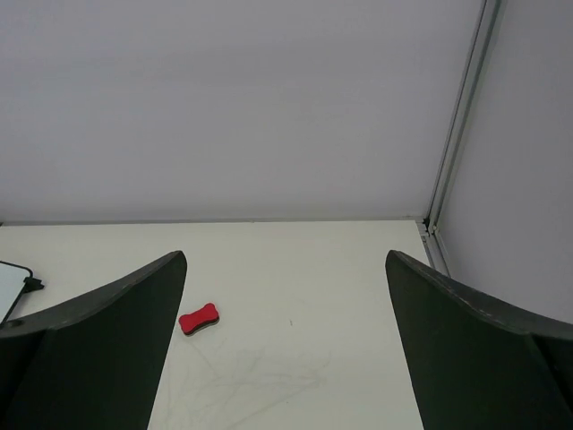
(1) Measure how far the surface at (191, 267) and the surface at (397, 20) are from each other. Give it in m.
Solution: 0.647 metres.
(2) Estimate the real-world distance between the surface at (130, 246) and the surface at (145, 365). Give it in m.
Solution: 0.817 metres.
(3) what is distance of the surface at (145, 365) to the camera
Give it in m.
Solution: 0.111 metres.
(4) Does the surface at (191, 267) fall at a range of less than 1.3 metres from the camera? Answer yes or no.
Solution: Yes.
(5) Tell me if the surface at (130, 246) is nearer to the camera than 1 metre. Answer yes or no.
Solution: Yes.
(6) Is the distance from the camera to the surface at (293, 276) smaller than the distance from the camera to the surface at (97, 361)? Answer yes or no.
Solution: No.
(7) Give me the depth of the surface at (348, 155). Give it in m.
Solution: 0.801 metres.
